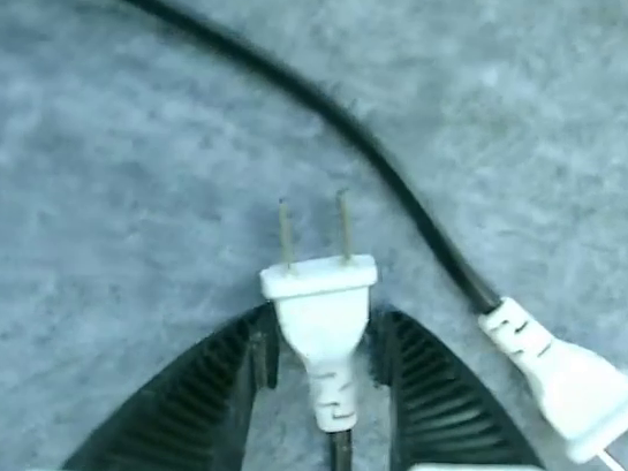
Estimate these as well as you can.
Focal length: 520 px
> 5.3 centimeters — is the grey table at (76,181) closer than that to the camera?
no
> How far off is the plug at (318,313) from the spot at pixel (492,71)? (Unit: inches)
Looks like 2.2 inches.
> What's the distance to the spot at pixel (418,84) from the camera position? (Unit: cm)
Looks like 9.9 centimeters.
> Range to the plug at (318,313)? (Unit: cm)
It's 10.1 centimeters away.
